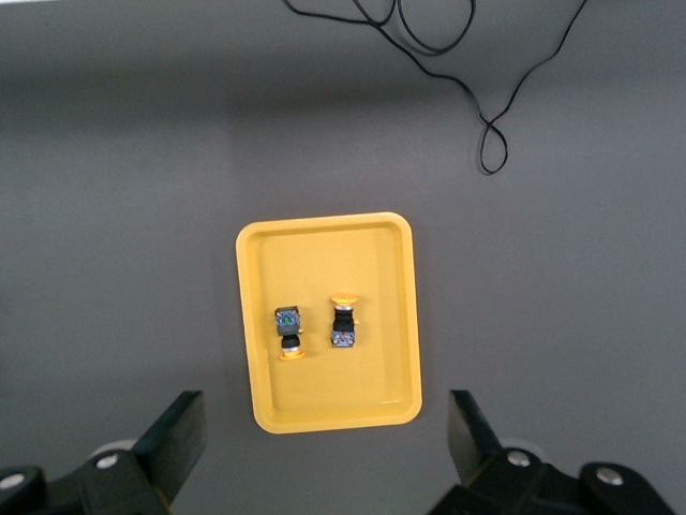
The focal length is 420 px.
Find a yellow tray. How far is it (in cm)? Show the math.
Location: (306, 260)
Endpoints: (322, 218), (338, 428)
Size in pixels = sqrt((338 - 322)^2 + (428 - 218)^2) = 211 px
Actual size: about 33.3 cm
Distance from the camera = focal length * actual size / size in pixels = 420 * 33.3 / 211 = 66.3 cm
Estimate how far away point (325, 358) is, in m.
0.672
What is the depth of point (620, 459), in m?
0.696
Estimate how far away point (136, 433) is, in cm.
68.2
